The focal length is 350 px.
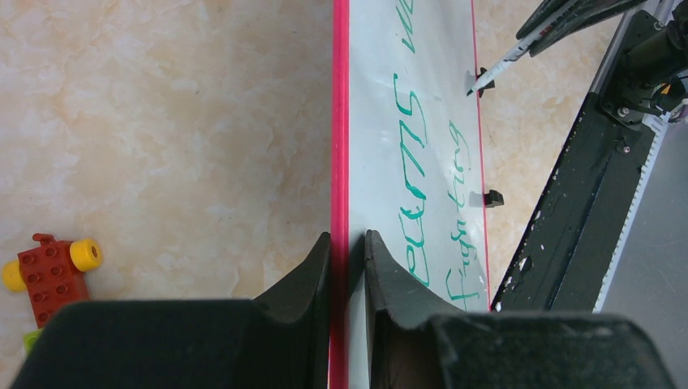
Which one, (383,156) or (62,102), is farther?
(62,102)

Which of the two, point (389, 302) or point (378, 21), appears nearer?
point (389, 302)

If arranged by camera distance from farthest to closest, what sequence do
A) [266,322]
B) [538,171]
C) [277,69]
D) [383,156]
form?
[538,171]
[277,69]
[383,156]
[266,322]

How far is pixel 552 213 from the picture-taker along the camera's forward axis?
438mm

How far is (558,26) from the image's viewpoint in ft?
0.79

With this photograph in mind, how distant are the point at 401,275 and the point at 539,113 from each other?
45.6 cm

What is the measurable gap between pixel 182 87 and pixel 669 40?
58.4cm

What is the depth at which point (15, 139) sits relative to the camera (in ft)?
1.03

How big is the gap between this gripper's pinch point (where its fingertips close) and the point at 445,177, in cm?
14.0

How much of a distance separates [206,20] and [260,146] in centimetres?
15.1

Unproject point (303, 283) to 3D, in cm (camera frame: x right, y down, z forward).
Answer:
(-1.2, 2.3, 9.0)

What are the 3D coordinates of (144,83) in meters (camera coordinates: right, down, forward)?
(-0.207, -0.112, 0.349)

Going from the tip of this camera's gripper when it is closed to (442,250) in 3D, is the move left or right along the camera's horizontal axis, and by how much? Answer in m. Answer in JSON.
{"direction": "right", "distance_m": 0.064}

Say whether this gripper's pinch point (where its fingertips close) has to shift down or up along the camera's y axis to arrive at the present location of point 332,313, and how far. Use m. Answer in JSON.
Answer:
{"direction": "down", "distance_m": 0.023}

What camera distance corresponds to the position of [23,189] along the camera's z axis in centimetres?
30.9

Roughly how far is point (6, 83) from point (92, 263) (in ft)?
0.63

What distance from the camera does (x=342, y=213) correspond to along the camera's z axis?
0.437 ft

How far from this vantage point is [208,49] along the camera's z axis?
14.61 inches

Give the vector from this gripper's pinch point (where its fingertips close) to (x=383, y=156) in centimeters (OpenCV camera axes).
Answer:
(1.6, -3.8, 2.1)

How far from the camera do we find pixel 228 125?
362 millimetres

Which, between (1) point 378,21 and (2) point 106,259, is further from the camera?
(2) point 106,259

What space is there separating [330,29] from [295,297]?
1.296 feet

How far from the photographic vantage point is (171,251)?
329mm

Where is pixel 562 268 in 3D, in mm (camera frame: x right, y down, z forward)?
(260, 91, 425)

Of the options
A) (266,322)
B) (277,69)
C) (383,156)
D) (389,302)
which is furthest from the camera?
(277,69)

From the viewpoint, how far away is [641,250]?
0.45 meters
